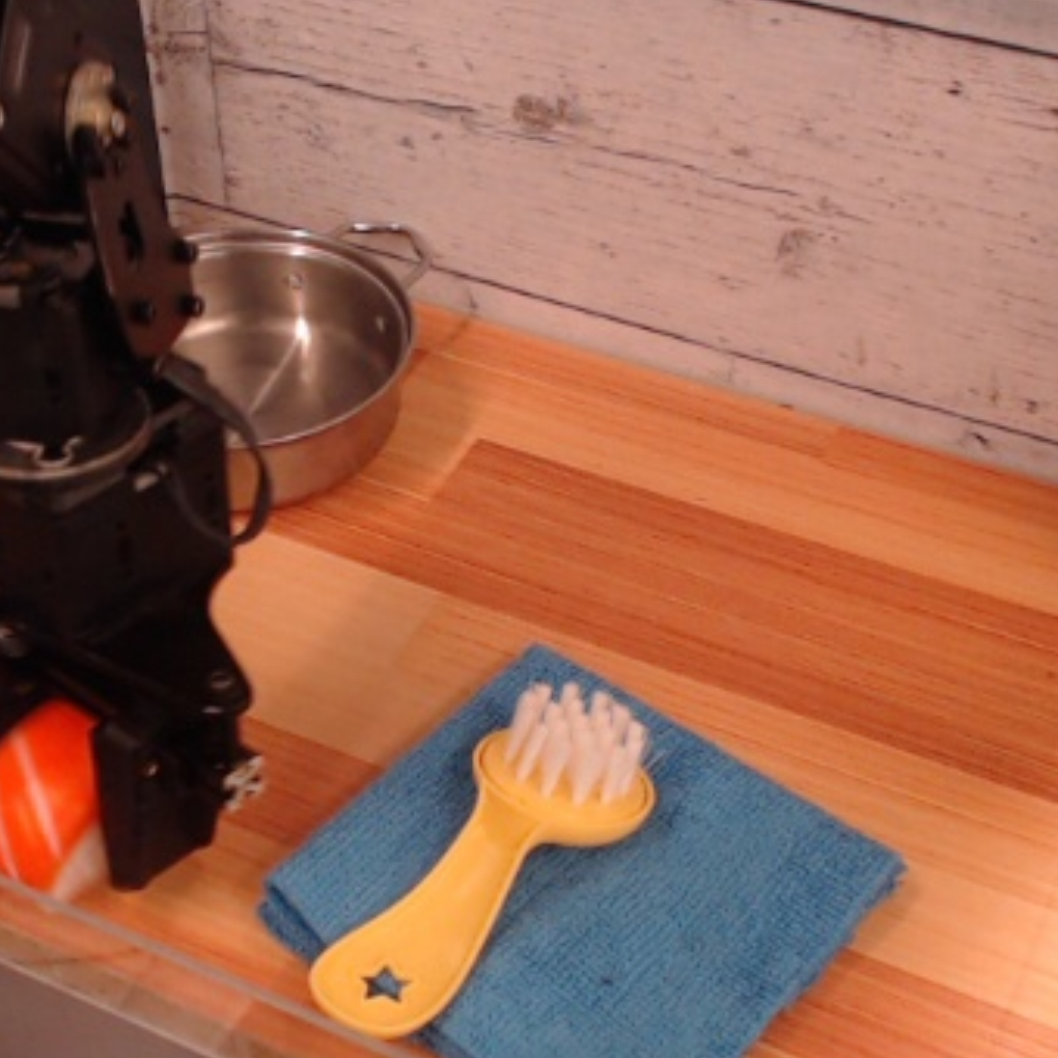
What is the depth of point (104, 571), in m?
0.389
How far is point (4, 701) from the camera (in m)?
0.436
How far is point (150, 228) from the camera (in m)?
0.356
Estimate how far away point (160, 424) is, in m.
0.383
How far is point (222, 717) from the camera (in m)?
0.385
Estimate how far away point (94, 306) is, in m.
0.356
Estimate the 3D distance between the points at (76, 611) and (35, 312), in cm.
6.7
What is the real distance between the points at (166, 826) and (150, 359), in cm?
11.2
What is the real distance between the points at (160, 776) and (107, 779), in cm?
1.3
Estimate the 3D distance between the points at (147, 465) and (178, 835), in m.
0.091
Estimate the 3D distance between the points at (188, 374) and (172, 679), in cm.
6.4
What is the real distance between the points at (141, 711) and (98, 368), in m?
0.076
